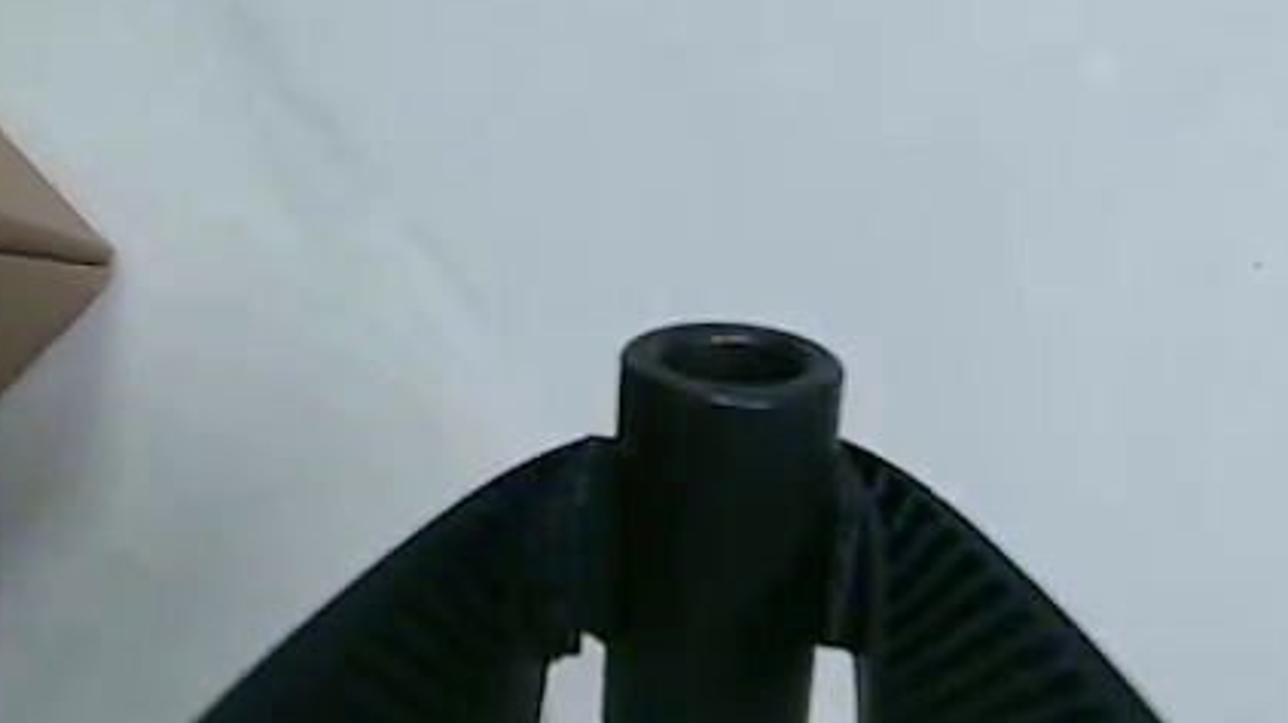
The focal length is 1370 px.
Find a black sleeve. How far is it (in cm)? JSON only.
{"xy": [721, 550], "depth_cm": 12.4}
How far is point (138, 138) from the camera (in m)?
0.309
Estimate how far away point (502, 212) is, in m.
0.304
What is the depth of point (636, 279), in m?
0.302
